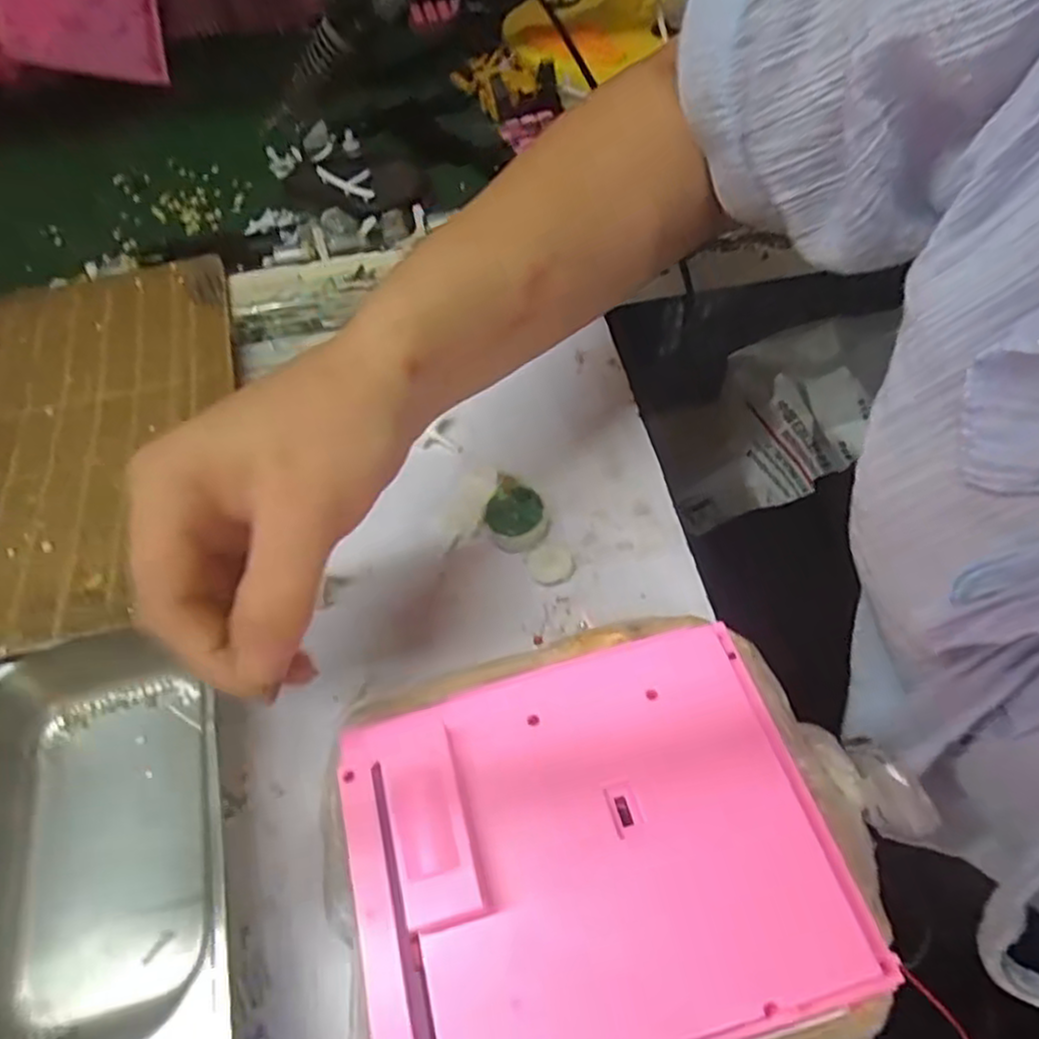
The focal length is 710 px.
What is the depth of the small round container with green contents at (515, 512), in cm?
37.1
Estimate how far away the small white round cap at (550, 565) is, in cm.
36.3
